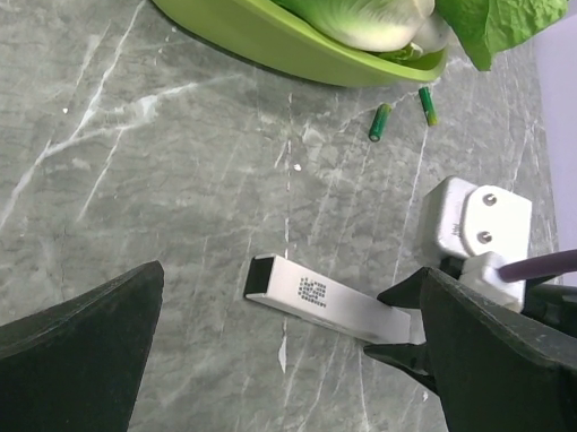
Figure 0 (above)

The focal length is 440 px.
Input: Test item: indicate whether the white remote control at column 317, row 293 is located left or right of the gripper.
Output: Right.
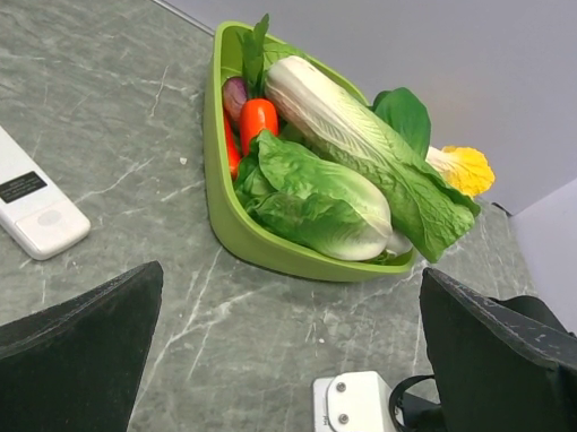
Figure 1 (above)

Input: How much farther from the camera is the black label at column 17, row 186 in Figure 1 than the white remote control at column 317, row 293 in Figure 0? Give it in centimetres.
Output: 5.7 cm.
